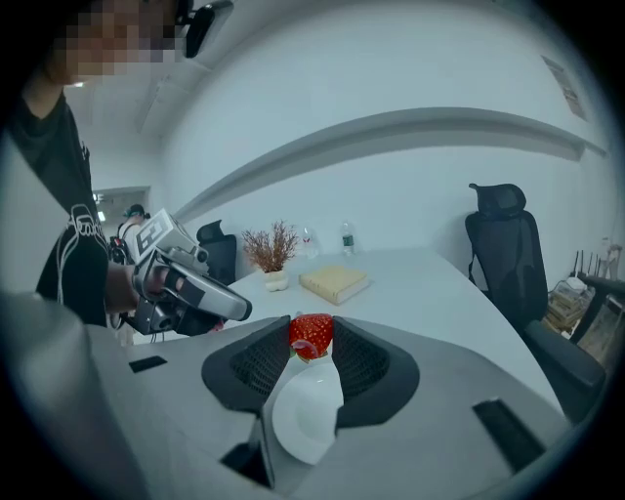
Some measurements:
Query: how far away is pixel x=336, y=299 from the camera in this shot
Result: 399 millimetres.
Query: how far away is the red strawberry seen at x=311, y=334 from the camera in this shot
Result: 98 millimetres.
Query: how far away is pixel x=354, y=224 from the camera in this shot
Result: 859 millimetres.
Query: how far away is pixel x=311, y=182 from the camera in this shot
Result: 897 millimetres.
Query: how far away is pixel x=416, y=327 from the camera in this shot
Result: 249 millimetres.
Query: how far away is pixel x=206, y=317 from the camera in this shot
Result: 151 millimetres.
